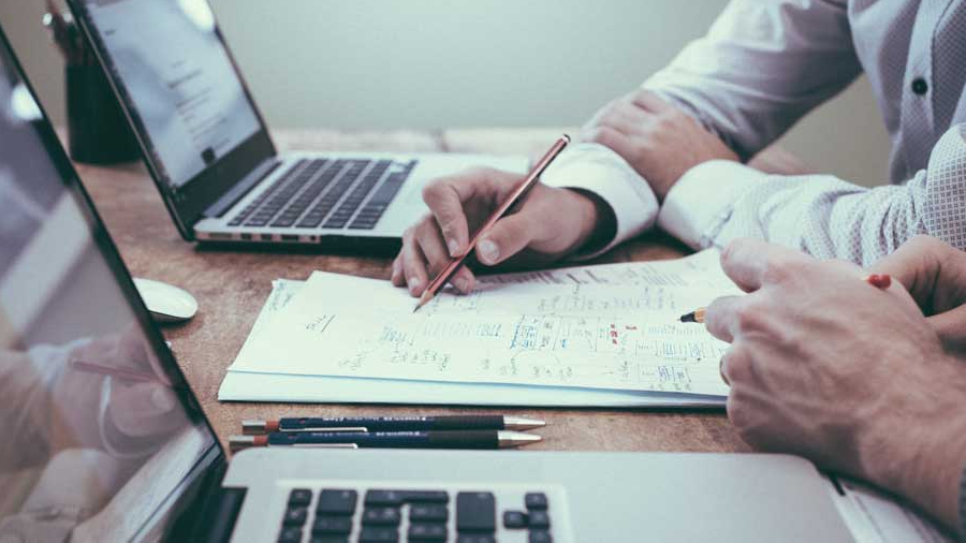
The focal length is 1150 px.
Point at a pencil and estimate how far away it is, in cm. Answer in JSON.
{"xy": [868, 278], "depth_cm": 52.9}
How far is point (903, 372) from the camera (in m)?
0.501
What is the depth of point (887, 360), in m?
0.504
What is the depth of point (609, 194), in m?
0.775
